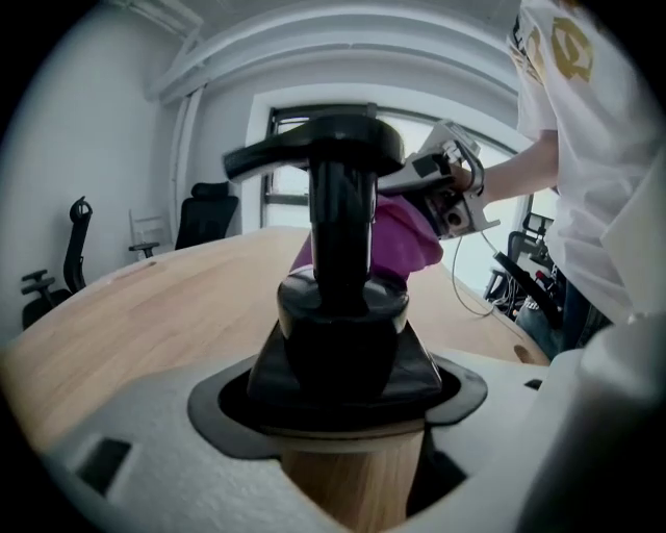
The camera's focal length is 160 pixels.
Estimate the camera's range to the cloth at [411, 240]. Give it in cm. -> I'd say 15.2 cm.
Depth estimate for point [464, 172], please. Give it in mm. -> The camera is 141 mm from point [464, 172].
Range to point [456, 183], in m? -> Looks like 0.153 m.
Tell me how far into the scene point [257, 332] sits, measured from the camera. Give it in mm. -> I'd estimate 137 mm.
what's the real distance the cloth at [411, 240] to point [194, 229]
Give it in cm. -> Approximately 145.3 cm.
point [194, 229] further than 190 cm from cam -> No
